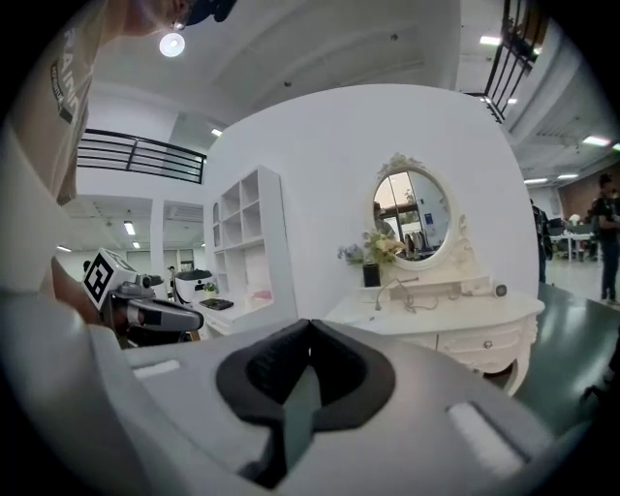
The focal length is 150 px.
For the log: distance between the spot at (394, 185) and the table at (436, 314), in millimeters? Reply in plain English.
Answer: distance from the spot at (394, 185) to the table at (436, 314) is roughly 777 mm
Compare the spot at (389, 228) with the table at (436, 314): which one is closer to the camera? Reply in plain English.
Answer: When the spot at (389, 228) and the table at (436, 314) are compared by distance to the camera, the closer is the table at (436, 314).
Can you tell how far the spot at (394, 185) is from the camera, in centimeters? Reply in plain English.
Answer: The distance from the camera to the spot at (394, 185) is 83.6 cm.
